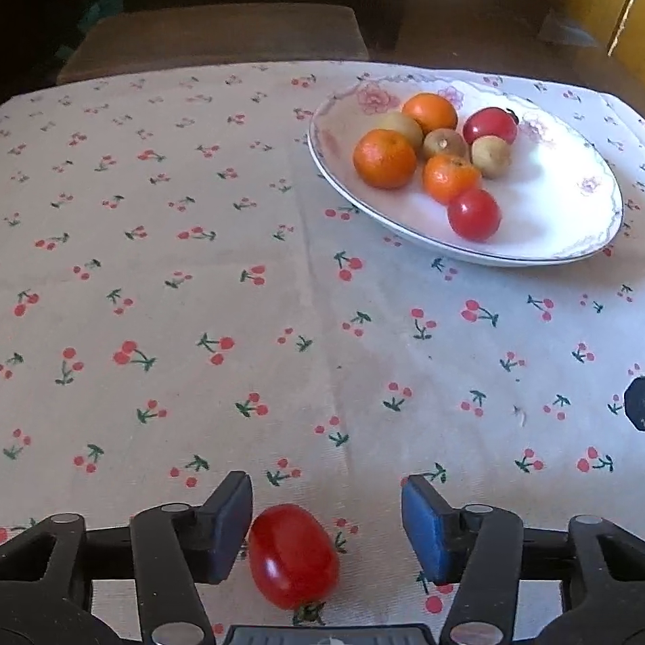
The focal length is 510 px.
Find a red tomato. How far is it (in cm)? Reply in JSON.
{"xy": [292, 554], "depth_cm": 15.1}
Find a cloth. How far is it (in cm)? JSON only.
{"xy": [134, 300], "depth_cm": 22.2}
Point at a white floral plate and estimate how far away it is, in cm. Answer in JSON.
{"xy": [559, 197], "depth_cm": 27.8}
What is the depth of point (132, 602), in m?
0.156
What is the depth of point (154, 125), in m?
0.308
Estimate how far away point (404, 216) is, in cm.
25.9
